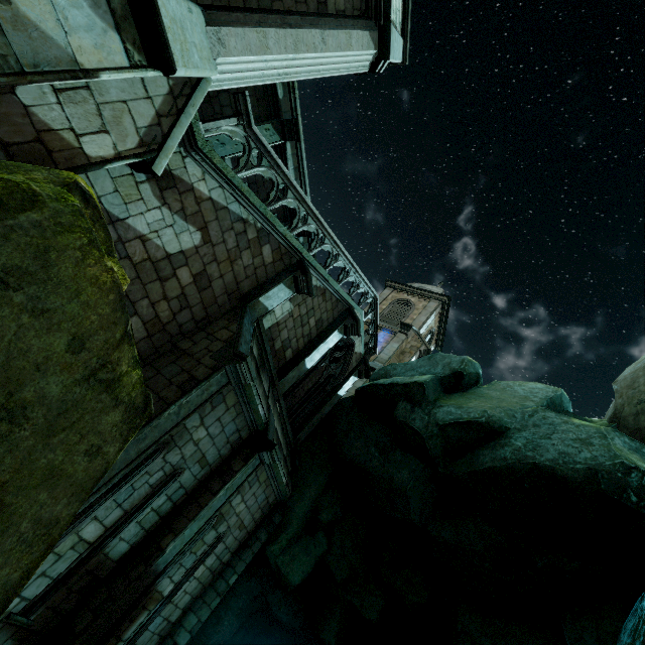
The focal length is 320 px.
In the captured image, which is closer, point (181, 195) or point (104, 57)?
point (104, 57)

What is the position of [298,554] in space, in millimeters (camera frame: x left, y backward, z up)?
(780, -10617, -7648)

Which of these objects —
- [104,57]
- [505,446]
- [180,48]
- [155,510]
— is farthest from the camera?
[505,446]

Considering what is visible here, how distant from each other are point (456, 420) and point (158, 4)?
986 cm

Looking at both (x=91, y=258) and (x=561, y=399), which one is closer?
(x=91, y=258)

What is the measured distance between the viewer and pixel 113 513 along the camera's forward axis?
605cm

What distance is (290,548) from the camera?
10.6 metres

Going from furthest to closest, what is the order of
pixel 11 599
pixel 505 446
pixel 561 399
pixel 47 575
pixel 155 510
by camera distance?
pixel 561 399 > pixel 505 446 > pixel 155 510 > pixel 47 575 > pixel 11 599

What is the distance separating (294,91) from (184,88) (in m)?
6.44

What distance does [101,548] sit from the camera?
6.09 meters

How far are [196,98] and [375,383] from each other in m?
9.77

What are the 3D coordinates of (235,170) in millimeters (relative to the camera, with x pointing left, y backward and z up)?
(1864, -6895, 3243)

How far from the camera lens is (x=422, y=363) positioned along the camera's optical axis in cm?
1185

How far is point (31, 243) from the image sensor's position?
72.9 inches

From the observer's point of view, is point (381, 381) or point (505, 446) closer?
point (505, 446)

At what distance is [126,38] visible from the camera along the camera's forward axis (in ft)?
11.5

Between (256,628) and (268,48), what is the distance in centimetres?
1741

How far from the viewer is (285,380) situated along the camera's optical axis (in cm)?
1024

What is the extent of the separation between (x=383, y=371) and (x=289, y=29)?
10.7 m

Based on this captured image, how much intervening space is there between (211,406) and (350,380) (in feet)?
26.4

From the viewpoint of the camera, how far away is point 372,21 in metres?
7.70

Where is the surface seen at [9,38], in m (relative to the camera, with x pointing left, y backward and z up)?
(2.77, -2.86, 2.51)

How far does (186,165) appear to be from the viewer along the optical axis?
6133mm
